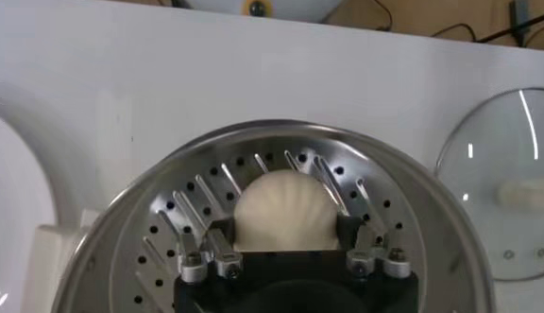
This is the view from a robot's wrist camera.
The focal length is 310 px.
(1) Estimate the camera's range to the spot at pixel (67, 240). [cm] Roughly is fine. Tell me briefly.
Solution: The z-distance from the camera to the spot at pixel (67, 240) is 21 cm.
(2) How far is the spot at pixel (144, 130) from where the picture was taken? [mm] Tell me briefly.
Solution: Looking through the camera, the spot at pixel (144, 130) is about 400 mm away.
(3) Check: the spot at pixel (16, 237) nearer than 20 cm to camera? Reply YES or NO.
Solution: NO
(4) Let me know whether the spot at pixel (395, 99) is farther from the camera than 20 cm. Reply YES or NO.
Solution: YES
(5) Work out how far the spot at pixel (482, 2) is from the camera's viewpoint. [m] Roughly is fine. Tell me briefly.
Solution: The spot at pixel (482, 2) sits 1.23 m from the camera.
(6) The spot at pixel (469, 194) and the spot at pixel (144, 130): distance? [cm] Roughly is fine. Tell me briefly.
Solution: Straight-line distance, the spot at pixel (469, 194) to the spot at pixel (144, 130): 46 cm.
